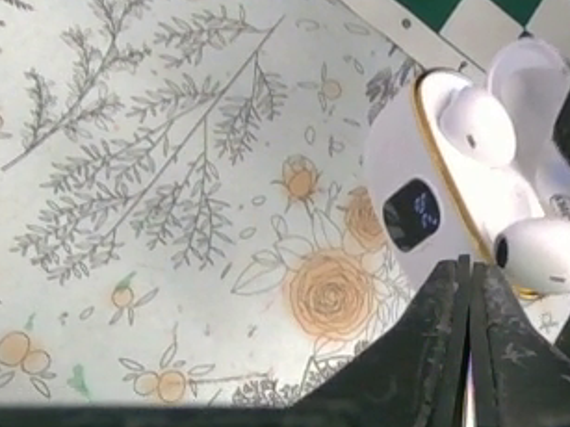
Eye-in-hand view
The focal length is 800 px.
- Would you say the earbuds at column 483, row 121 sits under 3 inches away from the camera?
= no
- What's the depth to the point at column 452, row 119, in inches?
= 6.3
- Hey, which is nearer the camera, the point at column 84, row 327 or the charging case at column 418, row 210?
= charging case at column 418, row 210
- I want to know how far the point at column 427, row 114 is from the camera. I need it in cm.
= 16.1
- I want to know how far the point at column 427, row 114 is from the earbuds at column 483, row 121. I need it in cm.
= 1.2
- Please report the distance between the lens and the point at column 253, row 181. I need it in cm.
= 37.4
